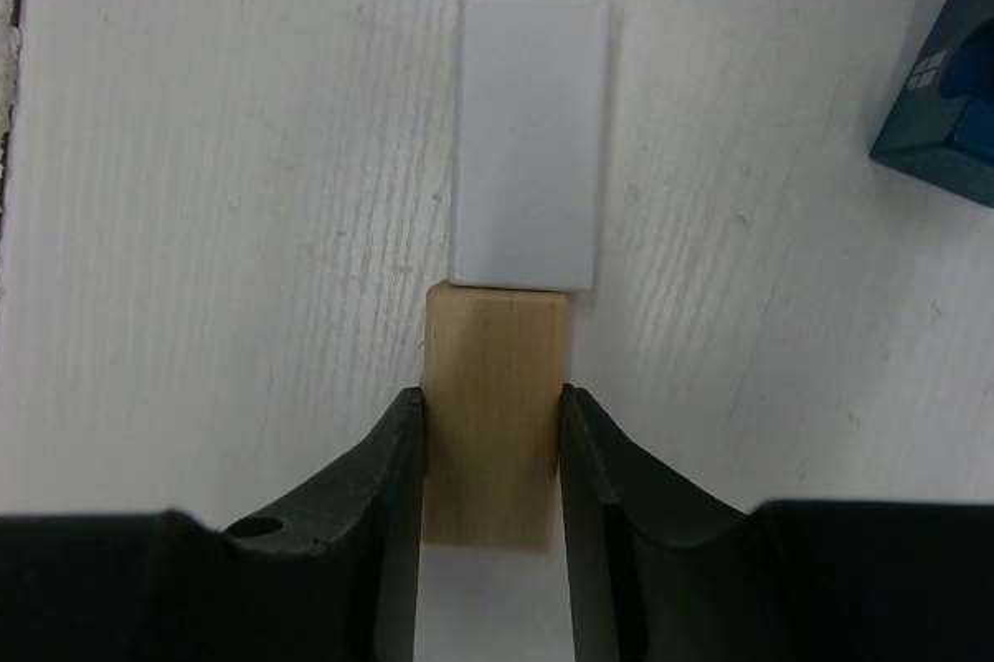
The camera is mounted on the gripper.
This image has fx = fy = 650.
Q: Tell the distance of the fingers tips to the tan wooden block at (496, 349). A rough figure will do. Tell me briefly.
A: The tan wooden block at (496, 349) lies roughly 2 centimeters from the fingertips.
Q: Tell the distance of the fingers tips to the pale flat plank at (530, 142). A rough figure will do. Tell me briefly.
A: The pale flat plank at (530, 142) lies roughly 5 centimeters from the fingertips.
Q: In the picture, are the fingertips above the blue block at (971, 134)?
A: No.
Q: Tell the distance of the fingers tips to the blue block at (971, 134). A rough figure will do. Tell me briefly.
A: The blue block at (971, 134) lies roughly 10 centimeters from the fingertips.
